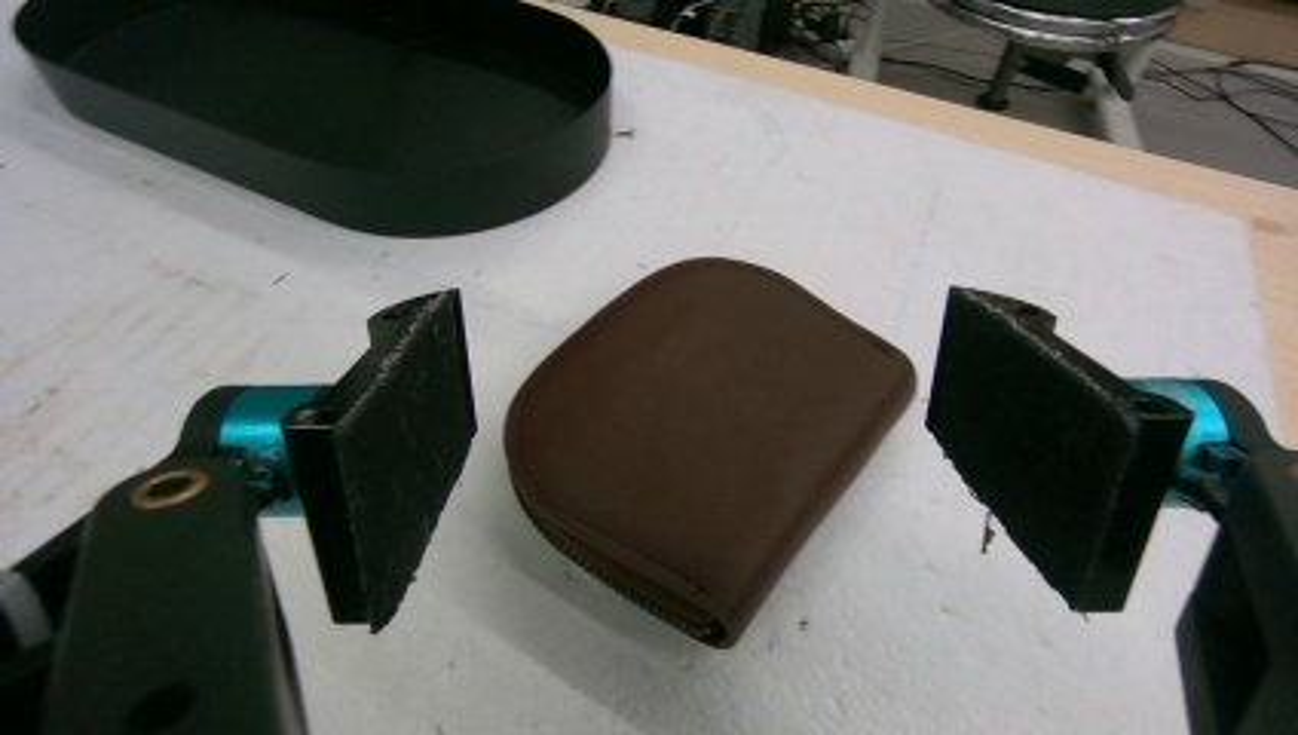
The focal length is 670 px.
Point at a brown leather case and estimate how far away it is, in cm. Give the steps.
Position in the image: (699, 421)
Endpoints: (574, 337), (821, 517)
Size in pixels = sqrt((821 - 574)^2 + (517 - 337)^2) = 306 px
True size: about 8.2 cm
Distance = focal length * true size / size in pixels = 670 * 8.2 / 306 = 18.0 cm
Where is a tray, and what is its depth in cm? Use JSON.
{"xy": [408, 114], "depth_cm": 31.6}
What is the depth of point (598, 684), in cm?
15.6
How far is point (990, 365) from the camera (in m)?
0.097
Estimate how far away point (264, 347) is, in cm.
22.0
